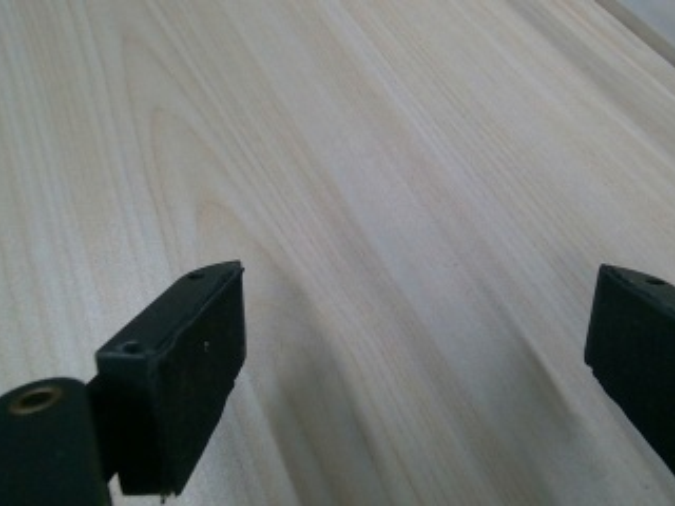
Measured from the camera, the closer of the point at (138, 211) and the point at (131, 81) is the point at (138, 211).
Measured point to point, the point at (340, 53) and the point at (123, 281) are one hundred six millimetres apart.
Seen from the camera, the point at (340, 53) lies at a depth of one hundred sixty-five millimetres.
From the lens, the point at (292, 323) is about one hundred twenty-three millimetres away.
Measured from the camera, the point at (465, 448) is one hundred six millimetres away.
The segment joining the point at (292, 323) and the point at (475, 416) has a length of fifty-two millimetres.
